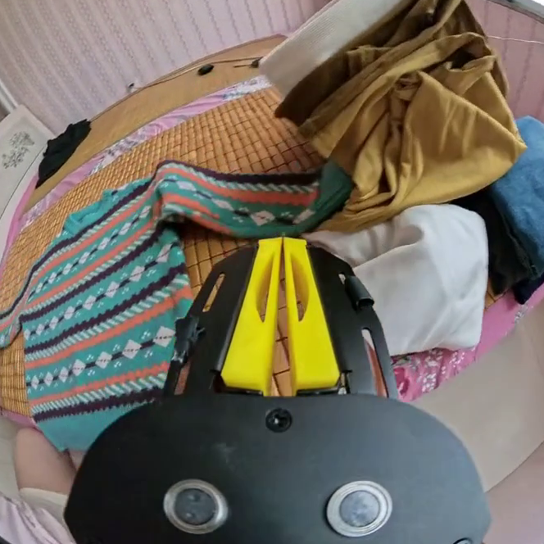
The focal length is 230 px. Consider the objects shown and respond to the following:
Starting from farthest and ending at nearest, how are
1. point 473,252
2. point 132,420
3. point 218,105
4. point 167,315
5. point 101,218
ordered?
1. point 218,105
2. point 101,218
3. point 167,315
4. point 473,252
5. point 132,420

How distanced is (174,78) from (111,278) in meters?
1.364

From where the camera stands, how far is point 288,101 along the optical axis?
8.58 inches

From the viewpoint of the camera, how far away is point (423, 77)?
0.146 m

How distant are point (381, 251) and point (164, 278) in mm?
343

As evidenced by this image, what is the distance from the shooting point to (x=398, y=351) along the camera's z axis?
0.747 feet

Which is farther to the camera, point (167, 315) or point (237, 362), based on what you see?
point (167, 315)

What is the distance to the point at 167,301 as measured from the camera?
359mm

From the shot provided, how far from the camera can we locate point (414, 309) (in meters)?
0.213

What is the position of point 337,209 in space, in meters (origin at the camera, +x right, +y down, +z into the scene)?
(0.096, -0.090, 0.316)

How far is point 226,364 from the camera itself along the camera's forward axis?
0.218 ft

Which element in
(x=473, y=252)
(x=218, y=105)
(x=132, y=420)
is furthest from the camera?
(x=218, y=105)

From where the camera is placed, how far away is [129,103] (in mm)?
1032

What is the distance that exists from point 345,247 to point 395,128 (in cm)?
15.9

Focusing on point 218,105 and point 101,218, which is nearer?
point 101,218

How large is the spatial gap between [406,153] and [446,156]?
0.068 m

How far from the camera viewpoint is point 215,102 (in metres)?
0.679

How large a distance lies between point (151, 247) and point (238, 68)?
40.01 inches

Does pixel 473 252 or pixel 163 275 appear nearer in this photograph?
pixel 473 252

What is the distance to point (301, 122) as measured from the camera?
23.4 cm

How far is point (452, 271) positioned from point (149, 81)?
1.994 metres

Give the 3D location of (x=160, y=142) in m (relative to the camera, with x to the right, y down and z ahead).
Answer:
(-0.379, -0.415, 0.633)

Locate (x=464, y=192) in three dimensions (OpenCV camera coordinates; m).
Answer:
(0.247, -0.093, 0.218)
